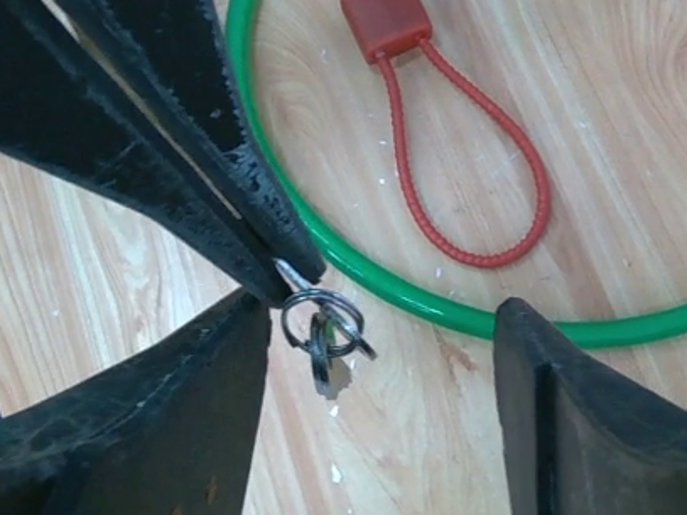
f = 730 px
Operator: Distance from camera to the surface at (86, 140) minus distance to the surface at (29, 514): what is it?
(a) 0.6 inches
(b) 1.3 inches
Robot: b
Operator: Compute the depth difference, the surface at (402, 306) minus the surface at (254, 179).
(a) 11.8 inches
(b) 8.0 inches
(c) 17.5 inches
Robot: b
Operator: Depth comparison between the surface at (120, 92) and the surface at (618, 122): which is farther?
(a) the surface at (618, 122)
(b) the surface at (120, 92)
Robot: a
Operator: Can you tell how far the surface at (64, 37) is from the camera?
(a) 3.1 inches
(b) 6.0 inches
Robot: a
